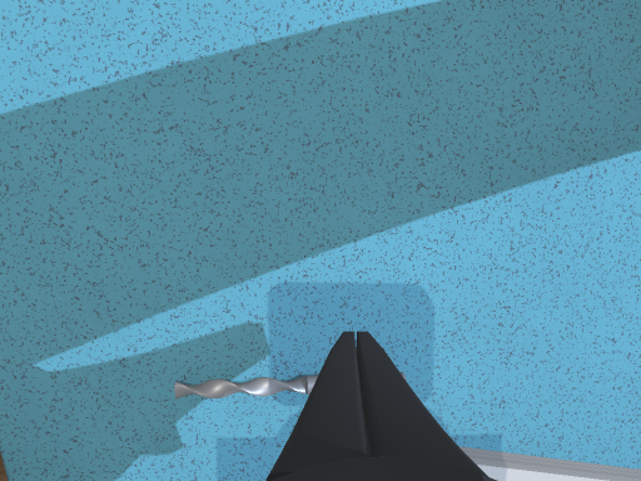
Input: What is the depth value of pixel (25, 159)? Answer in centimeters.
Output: 17.1cm.
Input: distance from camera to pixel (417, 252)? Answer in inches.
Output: 7.8in.
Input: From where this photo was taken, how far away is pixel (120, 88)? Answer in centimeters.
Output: 17.1cm.
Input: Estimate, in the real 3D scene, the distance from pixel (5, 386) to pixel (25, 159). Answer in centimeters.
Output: 8.5cm.
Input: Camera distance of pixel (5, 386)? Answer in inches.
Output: 7.2in.
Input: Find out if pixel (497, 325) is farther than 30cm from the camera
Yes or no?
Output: No.
